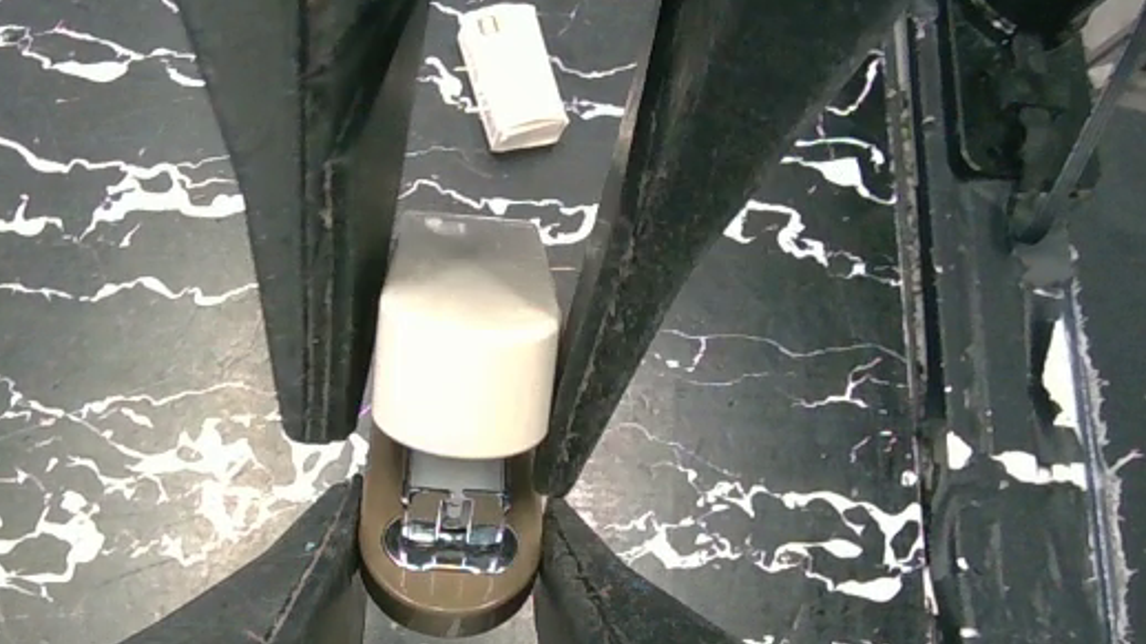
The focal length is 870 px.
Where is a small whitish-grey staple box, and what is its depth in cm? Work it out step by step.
Position in the image: (501, 36)
Opposite edges: (491, 8), (531, 146)
Span in the image = √((531 - 491)² + (146 - 8)²) = 144 px
True span ≈ 5.8 cm
Distance = focal length · true span / span in the image = 870 · 5.8 / 144 = 35.0 cm
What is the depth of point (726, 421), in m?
0.340
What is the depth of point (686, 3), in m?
0.078
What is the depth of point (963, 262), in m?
0.377
